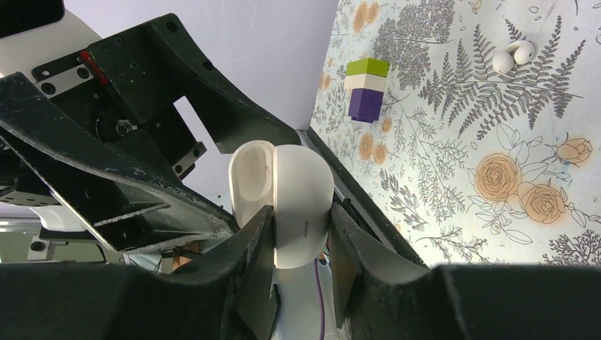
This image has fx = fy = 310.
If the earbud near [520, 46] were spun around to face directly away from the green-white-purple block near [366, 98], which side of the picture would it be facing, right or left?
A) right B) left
A) right
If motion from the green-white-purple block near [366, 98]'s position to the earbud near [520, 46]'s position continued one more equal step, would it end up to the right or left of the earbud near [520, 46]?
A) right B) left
A) right
